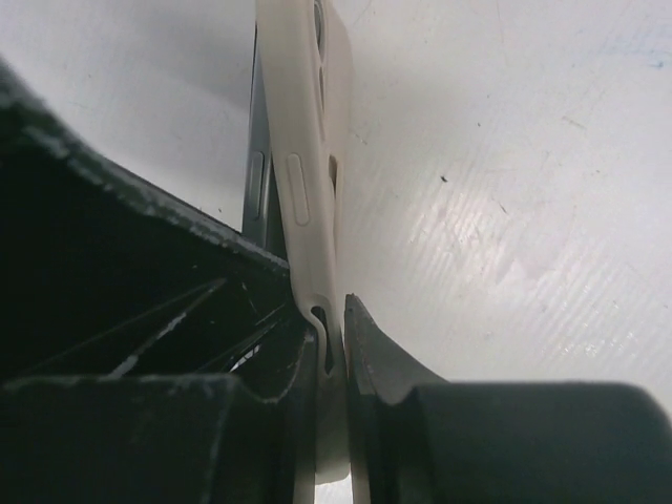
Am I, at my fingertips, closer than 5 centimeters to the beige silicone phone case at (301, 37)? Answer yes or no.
no

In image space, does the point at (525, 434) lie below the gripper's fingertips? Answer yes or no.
yes

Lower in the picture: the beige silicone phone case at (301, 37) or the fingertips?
the fingertips

